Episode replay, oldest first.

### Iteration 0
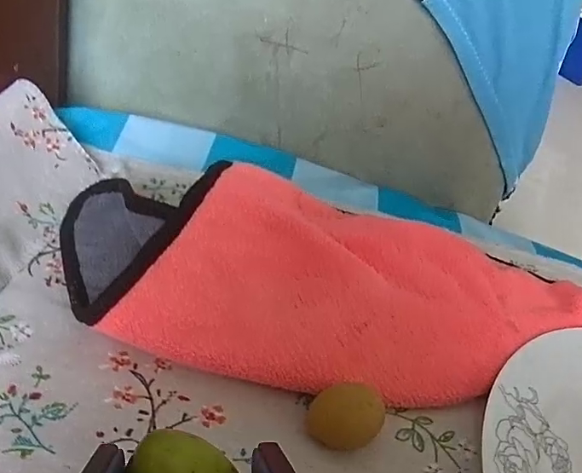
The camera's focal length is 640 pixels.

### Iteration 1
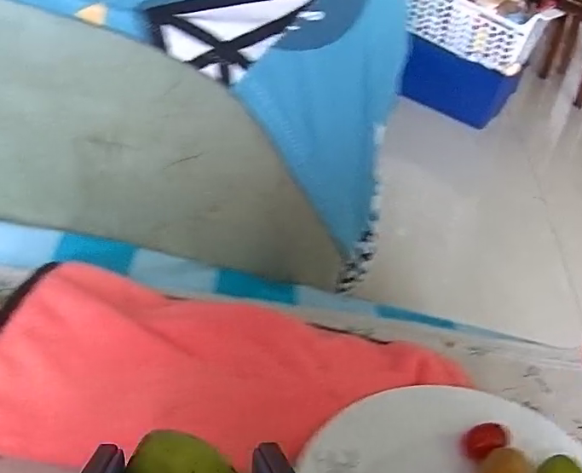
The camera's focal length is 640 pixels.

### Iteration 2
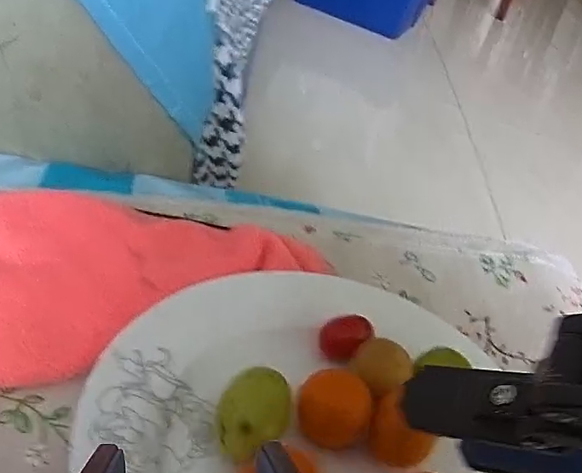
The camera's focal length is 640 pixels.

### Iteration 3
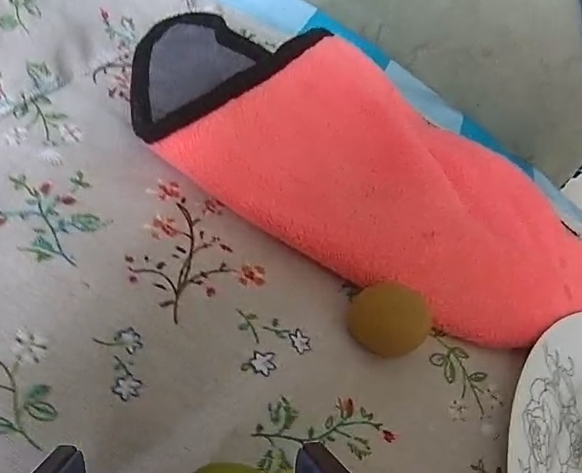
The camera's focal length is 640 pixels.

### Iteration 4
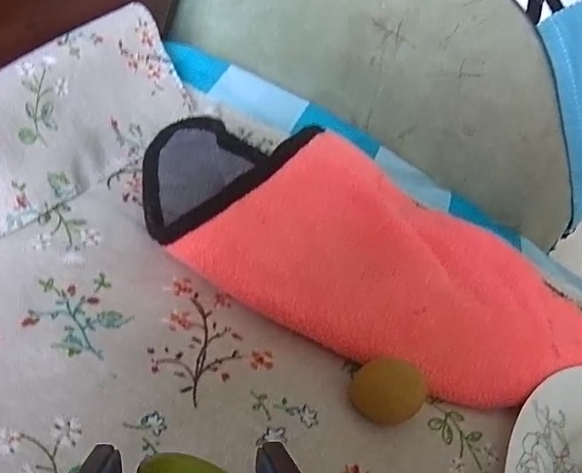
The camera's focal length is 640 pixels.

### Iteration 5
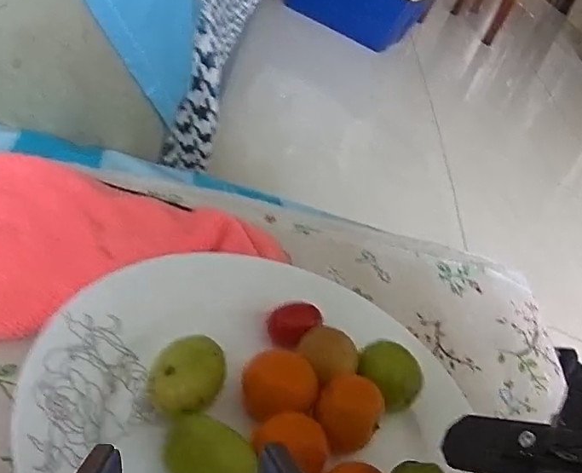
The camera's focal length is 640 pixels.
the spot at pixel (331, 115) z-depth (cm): 128.8
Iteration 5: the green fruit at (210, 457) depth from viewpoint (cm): 20.2
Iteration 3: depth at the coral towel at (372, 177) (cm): 25.6
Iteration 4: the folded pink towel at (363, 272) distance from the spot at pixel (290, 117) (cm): 16.0
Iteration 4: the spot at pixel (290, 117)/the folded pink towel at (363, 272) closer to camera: folded pink towel at (363, 272)
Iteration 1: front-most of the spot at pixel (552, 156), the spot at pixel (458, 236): spot at pixel (458, 236)
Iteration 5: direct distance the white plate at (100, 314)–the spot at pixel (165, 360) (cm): 4.0
